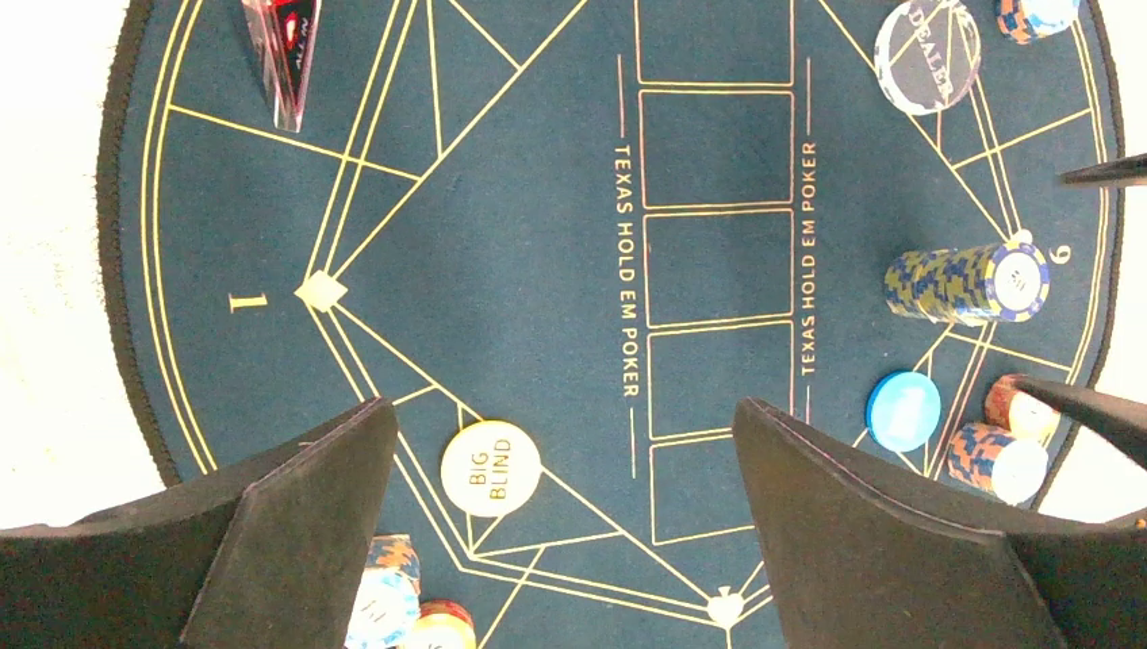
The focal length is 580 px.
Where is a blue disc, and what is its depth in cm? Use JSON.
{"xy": [901, 418], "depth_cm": 35.4}
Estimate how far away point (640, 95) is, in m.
0.296
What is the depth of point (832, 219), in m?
0.331
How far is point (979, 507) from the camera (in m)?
0.077
